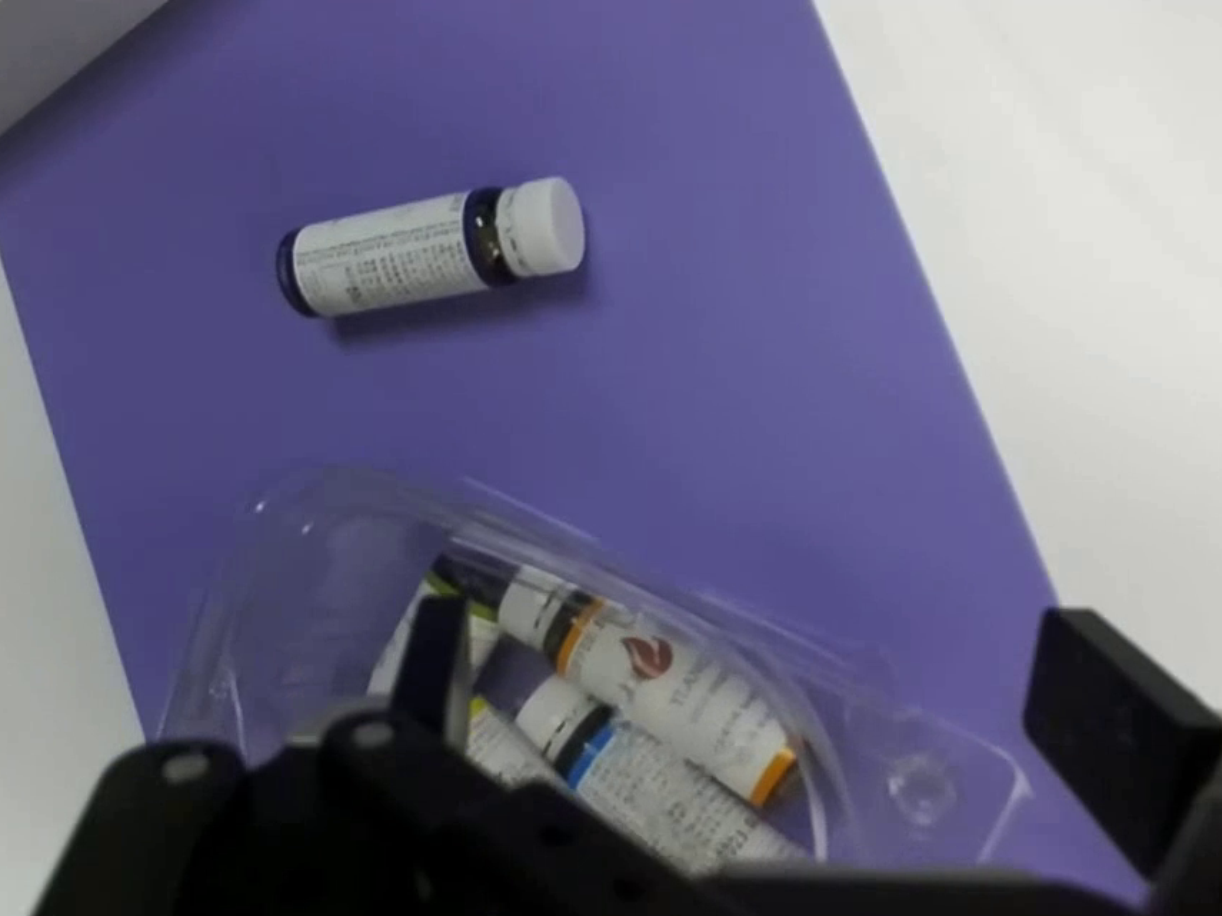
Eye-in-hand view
Does the width of the lone vial exceed 1.3 cm? Write 1 for yes and 0 for no.
Answer:
1
Please report the distance between the lens and the lone vial. I need it in cm.
Answer:
Roughly 25.4 cm from the viewpoint.
How long is the lone vial, as best you can tell in cm?
Answer:
It measures roughly 8.0 cm.
